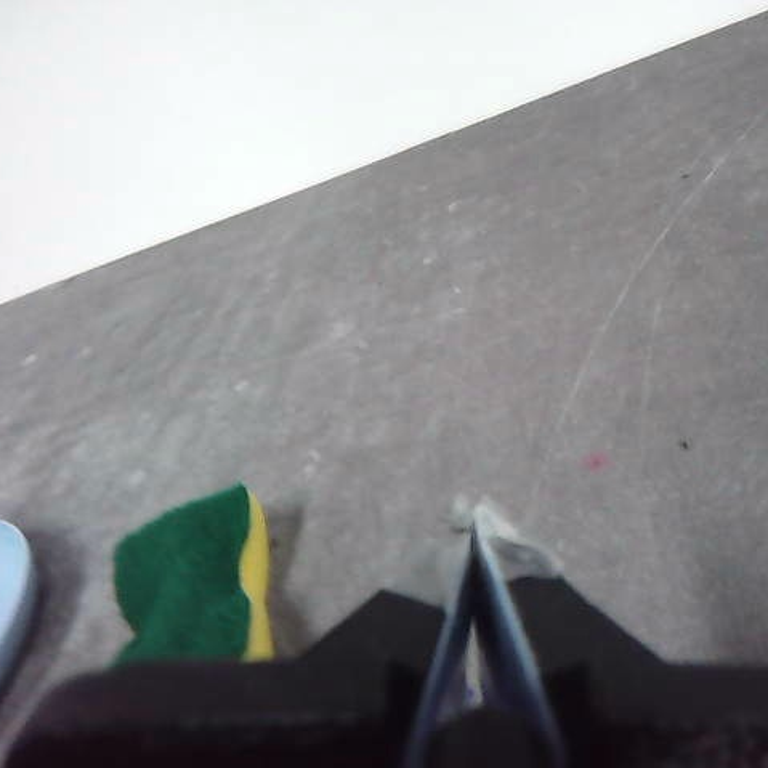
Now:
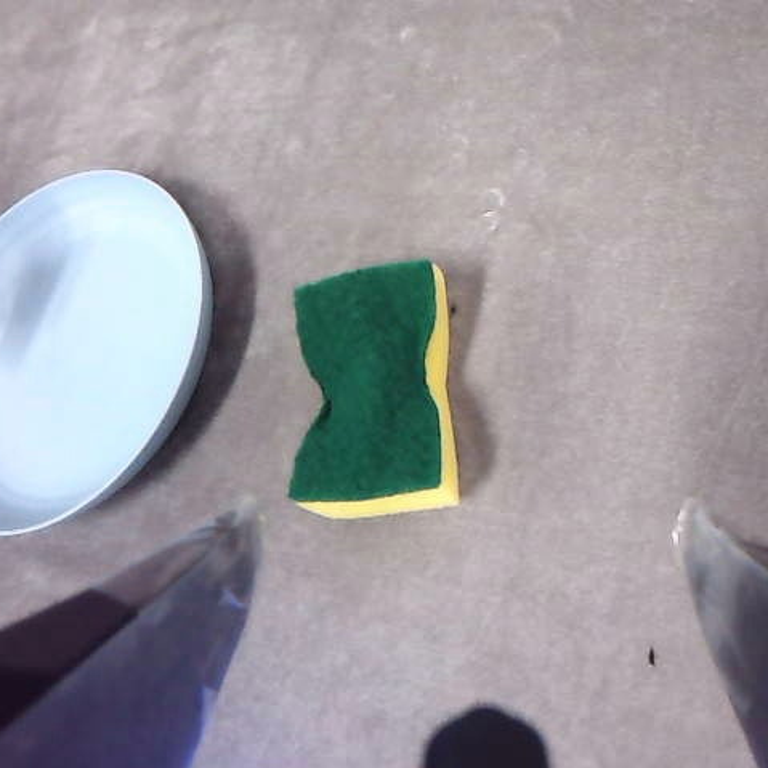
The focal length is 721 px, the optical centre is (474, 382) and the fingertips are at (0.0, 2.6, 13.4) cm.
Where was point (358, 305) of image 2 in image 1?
[174, 533]
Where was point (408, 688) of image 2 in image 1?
out of view
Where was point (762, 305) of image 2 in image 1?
[530, 458]
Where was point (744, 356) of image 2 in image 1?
[524, 494]
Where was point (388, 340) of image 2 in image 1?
[201, 552]
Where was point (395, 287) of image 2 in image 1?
[211, 510]
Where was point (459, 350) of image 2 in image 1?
[280, 572]
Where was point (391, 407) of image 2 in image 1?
[198, 599]
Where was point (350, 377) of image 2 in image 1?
[160, 594]
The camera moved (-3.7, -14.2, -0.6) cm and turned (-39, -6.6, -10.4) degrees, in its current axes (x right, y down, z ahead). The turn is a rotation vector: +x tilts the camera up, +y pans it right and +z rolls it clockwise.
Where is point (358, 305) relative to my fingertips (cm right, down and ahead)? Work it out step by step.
Match in image 1: (174, 533)
Lens distortion: small
Without the rotation = (174, 533) rotated by (39, 6.6, 10.4) degrees = (264, -39)
Parallax in y = -39 - 305 = -344 px
Pixels from centre = -39 - 382 = -421 px
Depth = (focal length * move down - pixels from centre * move ahead) / parallax = (721 * (-14.2) - (-421) * (-0.6)) / (-344) = (-10238.2 - 252.6) / (-344) = -10490.8 / (-344) = 30.5 cm
Right of the camera = (x - centre x) * depth / focal length = (358 - 474) * 30.5 / 721 = -4.9 cm
Down from the camera = (y - centre y) * depth / focal length = (305 - 382) * 30.5 / 721 = -3.3 cm
From the fingertips = (right, down, depth) - fingertips = (-4.9, -3.3, 30.5) - (0.0, 2.6, 13.4) = (-4.9, -5.9, 17.1) cm
Would closing now pinch that exact spot? no
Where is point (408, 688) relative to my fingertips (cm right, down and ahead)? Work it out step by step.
Match in image 1: out of view, so can't triangulate
Estimated depth ~ 28.5 cm
Right of the camera = (x - centre x) * depth / focal length = (408 - 474) * 28.5 / 721 = -2.6 cm
Down from the camera = (y - centre y) * depth / focal length = (688 - 382) * 28.5 / 721 = 12.1 cm
From the fingertips = (right, down, depth) - fingertips = (-2.6, 12.1, 28.5) - (0.0, 2.6, 13.4) = (-2.6, 9.5, 15.1) cm
Would closing now pinch that exact spot? no
